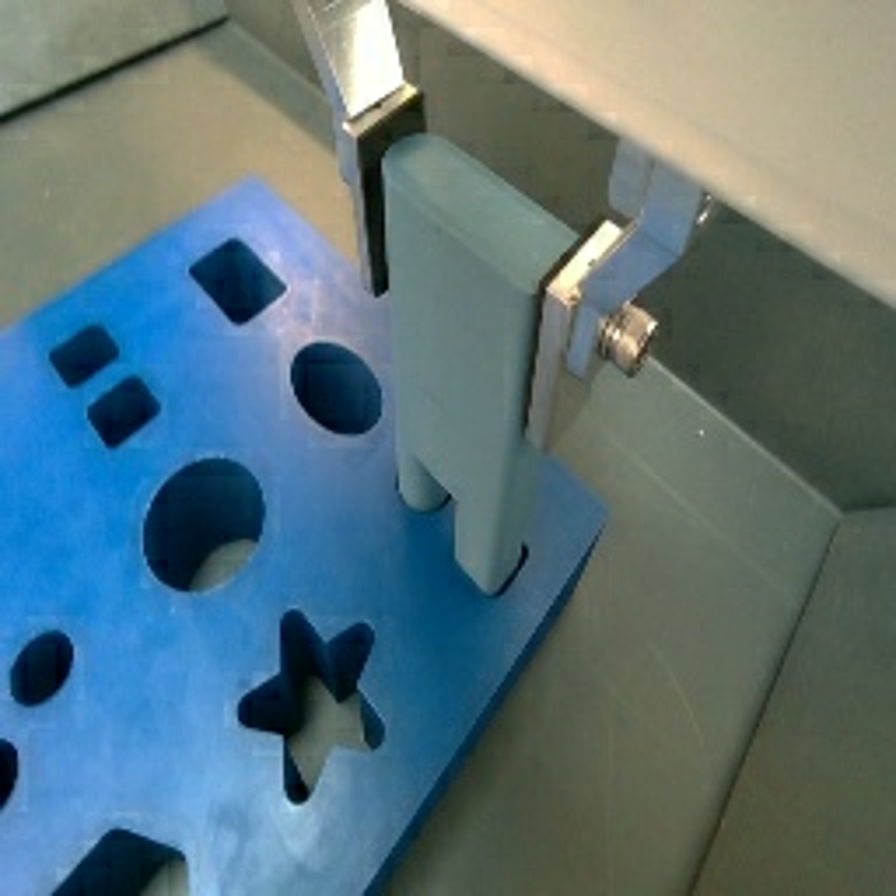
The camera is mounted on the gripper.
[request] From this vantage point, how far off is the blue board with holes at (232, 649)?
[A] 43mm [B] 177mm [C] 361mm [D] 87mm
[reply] [B]
